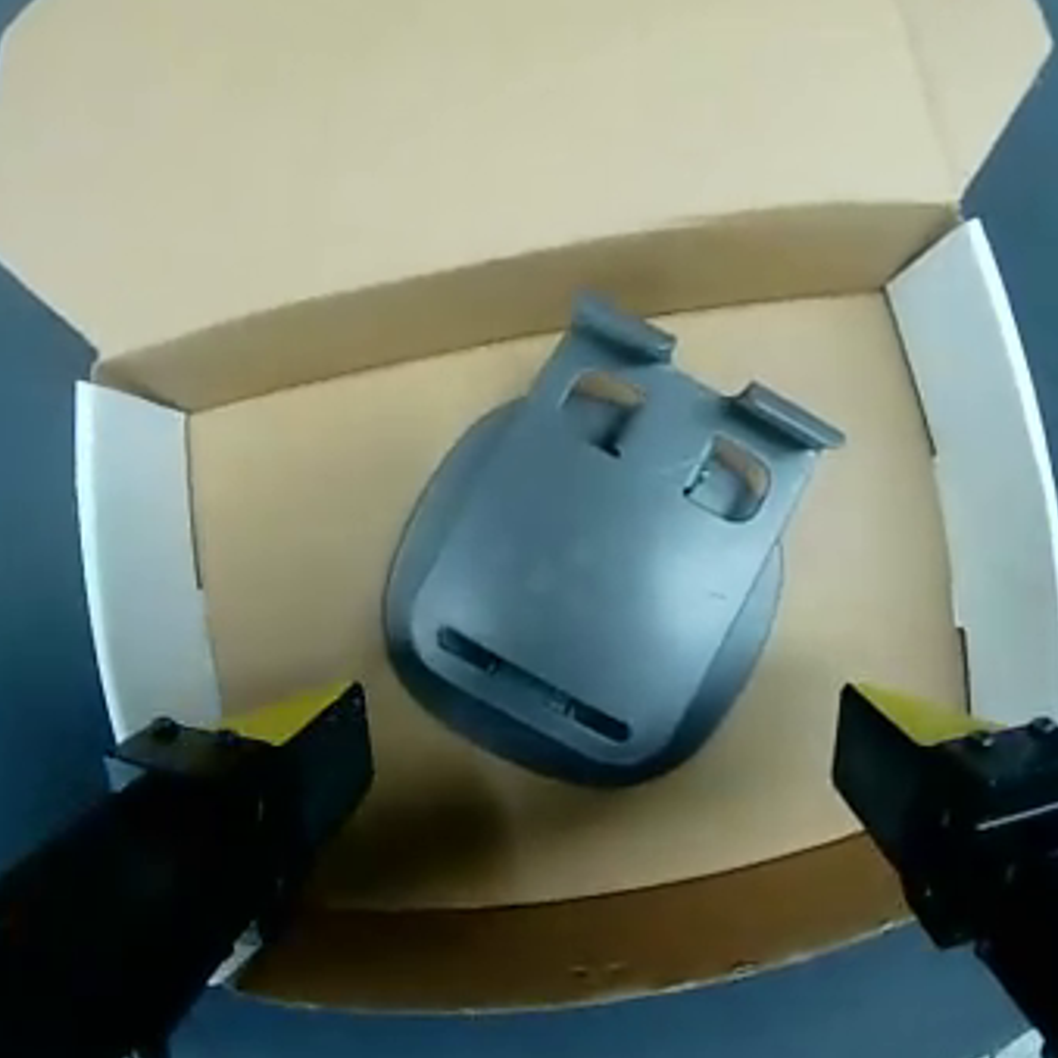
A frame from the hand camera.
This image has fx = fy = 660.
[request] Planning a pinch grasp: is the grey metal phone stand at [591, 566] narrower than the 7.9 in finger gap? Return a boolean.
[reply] True
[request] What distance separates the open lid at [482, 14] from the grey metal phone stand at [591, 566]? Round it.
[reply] 12 cm
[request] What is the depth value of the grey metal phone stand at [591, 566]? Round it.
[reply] 13 cm
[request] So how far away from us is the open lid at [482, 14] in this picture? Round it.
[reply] 11 cm
